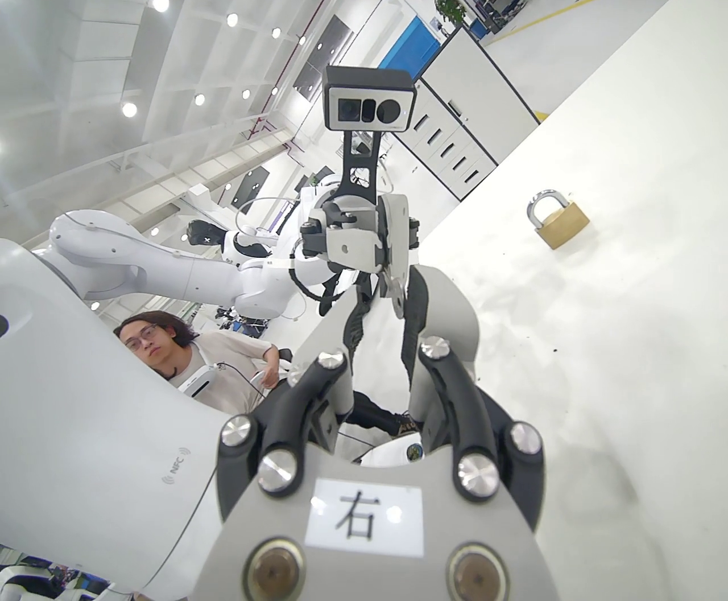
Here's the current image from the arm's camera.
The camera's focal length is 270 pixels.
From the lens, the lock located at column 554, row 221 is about 0.27m away.
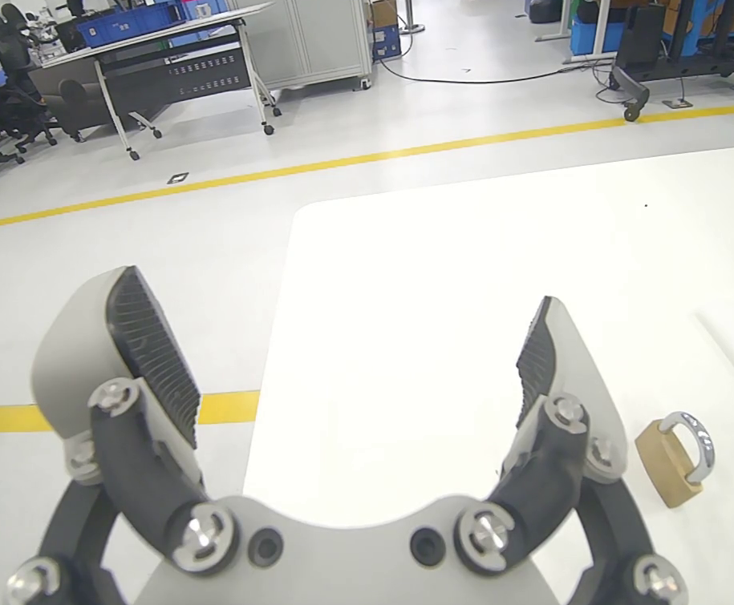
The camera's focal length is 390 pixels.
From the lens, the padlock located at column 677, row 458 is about 0.23m away.
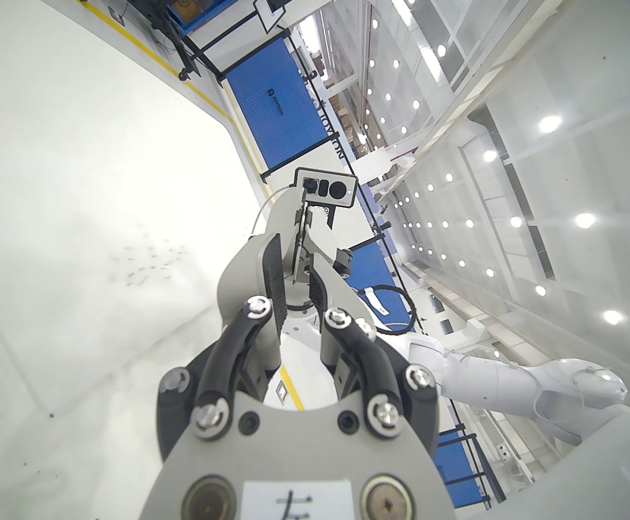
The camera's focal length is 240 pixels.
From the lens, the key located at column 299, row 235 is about 0.14m away.
